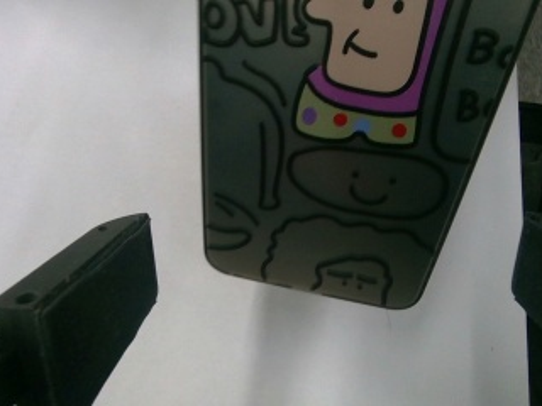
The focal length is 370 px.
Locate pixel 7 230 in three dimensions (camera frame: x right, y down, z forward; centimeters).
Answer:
(-14.2, 1.5, 20.8)

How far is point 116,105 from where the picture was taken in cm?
23.0

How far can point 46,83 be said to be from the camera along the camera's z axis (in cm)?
24.2

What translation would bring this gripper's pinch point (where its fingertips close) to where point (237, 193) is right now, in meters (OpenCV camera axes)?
(-0.027, -0.010, 0.004)

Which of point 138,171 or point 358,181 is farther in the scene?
point 138,171

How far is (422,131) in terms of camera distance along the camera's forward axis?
0.094 meters

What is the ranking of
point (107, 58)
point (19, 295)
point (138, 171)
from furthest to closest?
point (107, 58) → point (138, 171) → point (19, 295)

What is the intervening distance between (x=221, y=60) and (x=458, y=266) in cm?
14.7

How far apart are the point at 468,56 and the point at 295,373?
144mm

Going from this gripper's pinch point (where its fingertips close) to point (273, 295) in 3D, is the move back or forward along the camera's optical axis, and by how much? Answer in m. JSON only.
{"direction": "forward", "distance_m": 0.067}

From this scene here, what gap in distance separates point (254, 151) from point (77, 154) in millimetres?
156

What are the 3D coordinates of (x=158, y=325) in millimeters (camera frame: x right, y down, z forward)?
(-54, 59, 181)

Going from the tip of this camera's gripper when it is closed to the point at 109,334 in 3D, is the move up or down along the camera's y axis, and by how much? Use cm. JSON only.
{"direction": "down", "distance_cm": 1.8}

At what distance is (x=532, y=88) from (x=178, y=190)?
1.092 metres

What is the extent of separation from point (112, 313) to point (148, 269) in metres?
0.015

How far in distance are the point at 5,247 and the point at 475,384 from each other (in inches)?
9.57

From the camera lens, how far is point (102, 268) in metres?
0.070

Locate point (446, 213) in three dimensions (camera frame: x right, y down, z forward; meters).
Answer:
(0.051, 0.003, 0.103)

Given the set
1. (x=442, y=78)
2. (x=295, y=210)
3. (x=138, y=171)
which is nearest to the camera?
(x=442, y=78)

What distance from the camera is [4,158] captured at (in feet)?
0.738

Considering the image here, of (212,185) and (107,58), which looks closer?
(212,185)

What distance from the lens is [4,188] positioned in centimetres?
21.7

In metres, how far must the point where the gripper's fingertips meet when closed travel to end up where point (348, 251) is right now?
0.012

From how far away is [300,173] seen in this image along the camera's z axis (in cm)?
10.8

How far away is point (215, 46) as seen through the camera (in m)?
0.097

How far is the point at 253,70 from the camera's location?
0.097 m

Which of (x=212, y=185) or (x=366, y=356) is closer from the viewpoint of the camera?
(x=212, y=185)
